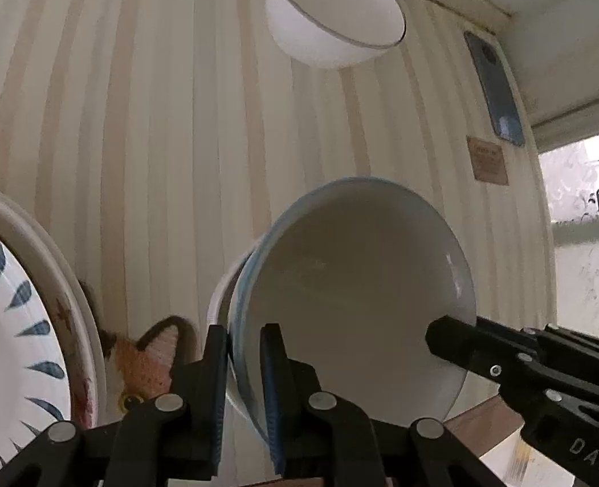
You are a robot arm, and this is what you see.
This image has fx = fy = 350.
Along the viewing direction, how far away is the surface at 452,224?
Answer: I'd estimate 31.2 cm.
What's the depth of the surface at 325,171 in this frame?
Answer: About 25.5 cm.
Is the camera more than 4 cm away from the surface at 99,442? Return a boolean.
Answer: True
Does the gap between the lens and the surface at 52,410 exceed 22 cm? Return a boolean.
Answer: False
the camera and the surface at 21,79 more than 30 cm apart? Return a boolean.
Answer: False
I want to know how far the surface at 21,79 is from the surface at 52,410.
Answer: About 21.6 cm apart.
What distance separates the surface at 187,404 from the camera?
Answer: Maybe 7.3 cm.
